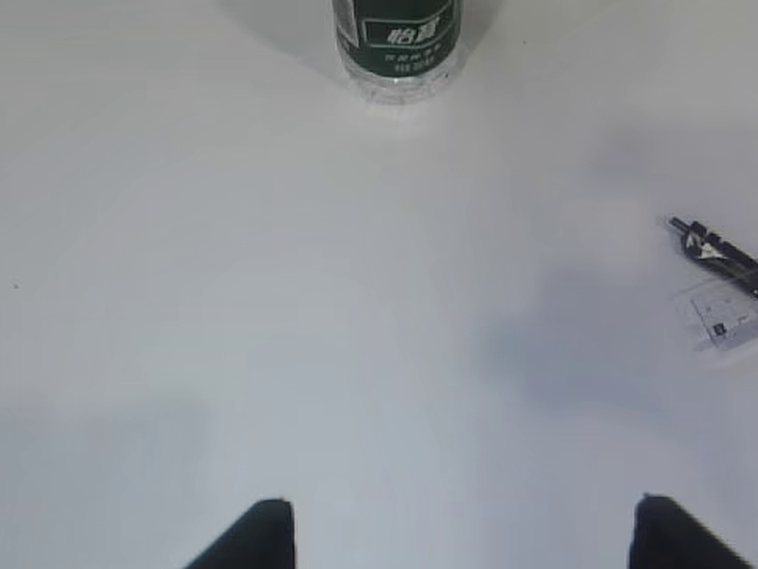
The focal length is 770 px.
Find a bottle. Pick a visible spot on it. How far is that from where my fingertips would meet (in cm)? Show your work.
Where the fingertips would meet: at (463, 553), depth ≈ 12.0 cm
Bottle: at (401, 54), depth ≈ 34.6 cm
Ahead = object depth − fingertip depth = 34.6 − 12.0 = 22.6 cm
Right of the fingertips ≈ -2.3 cm
Down from the fingertips ≈ -16.4 cm
Total distance = √(ahead² + right² + down²) = √(22.6² + (-2.3)² + (-16.4)²) = 28.0 cm
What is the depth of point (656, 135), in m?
0.39
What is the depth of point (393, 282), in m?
0.37
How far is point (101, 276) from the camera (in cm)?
36.1
